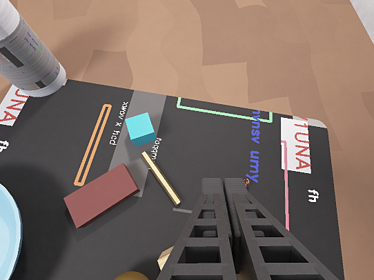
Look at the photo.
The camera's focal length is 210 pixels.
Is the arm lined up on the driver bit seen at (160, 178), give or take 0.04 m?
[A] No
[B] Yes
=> A
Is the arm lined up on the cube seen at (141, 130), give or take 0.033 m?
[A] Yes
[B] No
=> B
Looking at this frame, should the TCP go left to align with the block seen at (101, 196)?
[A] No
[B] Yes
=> B
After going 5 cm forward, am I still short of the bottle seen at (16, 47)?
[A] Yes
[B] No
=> A
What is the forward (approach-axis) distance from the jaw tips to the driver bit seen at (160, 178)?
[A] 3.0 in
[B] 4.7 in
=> B
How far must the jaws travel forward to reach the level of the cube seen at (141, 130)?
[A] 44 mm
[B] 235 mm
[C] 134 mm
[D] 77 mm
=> C
